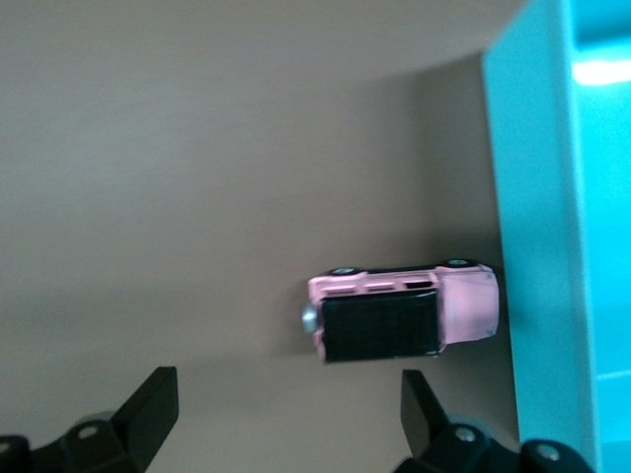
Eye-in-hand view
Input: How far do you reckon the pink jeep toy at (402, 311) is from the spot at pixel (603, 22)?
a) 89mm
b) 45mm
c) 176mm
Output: c) 176mm
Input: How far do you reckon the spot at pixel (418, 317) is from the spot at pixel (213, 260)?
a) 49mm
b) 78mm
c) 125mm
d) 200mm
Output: c) 125mm
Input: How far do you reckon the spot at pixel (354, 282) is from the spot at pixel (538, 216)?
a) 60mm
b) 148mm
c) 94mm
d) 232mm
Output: c) 94mm
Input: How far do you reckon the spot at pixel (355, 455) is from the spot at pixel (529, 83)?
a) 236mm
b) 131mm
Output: a) 236mm
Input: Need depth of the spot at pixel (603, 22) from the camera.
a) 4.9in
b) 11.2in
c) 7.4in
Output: c) 7.4in
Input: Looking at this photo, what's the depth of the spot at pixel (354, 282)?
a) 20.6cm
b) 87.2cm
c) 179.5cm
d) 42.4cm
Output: a) 20.6cm
